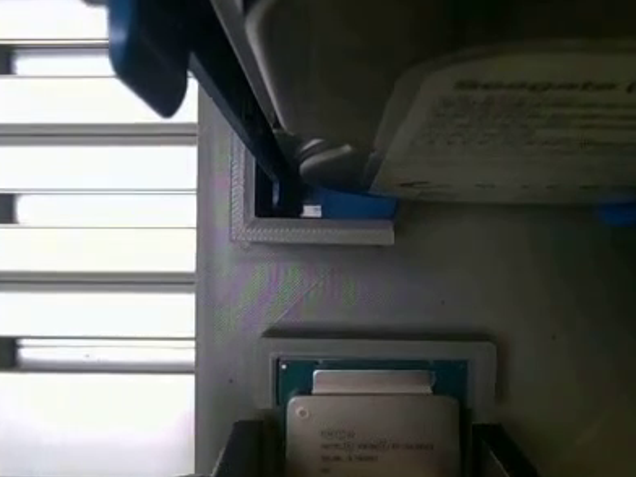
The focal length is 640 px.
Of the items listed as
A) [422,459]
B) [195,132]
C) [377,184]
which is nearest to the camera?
[377,184]

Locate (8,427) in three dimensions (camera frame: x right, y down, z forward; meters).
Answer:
(-0.086, 0.053, 0.175)

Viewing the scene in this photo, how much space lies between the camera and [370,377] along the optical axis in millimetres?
154

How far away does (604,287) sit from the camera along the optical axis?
162 millimetres

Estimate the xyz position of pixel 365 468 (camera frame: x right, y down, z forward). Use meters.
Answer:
(0.011, 0.054, 0.149)

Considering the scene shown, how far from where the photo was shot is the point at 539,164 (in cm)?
9.3

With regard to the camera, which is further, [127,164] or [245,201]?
[127,164]

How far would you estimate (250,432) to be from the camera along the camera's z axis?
13.9 centimetres

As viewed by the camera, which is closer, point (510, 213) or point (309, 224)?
point (309, 224)

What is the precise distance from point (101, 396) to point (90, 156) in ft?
0.217

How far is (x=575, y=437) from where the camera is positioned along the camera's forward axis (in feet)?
0.533

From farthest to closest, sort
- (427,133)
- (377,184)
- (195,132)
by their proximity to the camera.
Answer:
(195,132) → (377,184) → (427,133)

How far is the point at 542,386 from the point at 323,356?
0.057 metres

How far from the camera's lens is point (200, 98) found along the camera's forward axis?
16.7cm

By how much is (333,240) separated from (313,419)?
4.8 centimetres

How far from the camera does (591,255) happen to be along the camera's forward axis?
6.38 inches

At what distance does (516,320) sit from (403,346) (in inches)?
1.23

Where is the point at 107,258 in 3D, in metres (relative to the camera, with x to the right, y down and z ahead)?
(-0.057, 0.006, 0.174)

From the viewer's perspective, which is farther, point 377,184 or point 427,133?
point 377,184

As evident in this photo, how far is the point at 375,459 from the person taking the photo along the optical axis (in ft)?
0.490

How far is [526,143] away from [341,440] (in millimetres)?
96

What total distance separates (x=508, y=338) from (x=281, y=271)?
0.060 metres

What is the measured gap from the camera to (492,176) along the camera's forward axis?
0.346 feet
